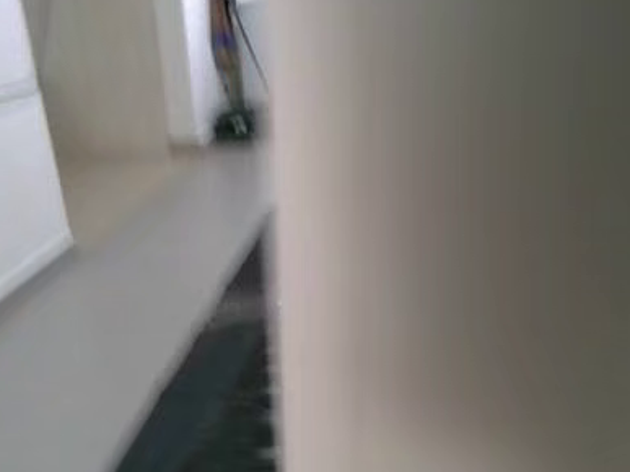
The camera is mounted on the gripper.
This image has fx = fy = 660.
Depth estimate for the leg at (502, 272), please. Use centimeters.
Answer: 5.0 centimeters
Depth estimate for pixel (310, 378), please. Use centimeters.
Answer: 6.1 centimeters
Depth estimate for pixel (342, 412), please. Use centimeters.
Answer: 5.9 centimeters
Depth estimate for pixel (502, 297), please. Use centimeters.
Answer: 5.0 centimeters
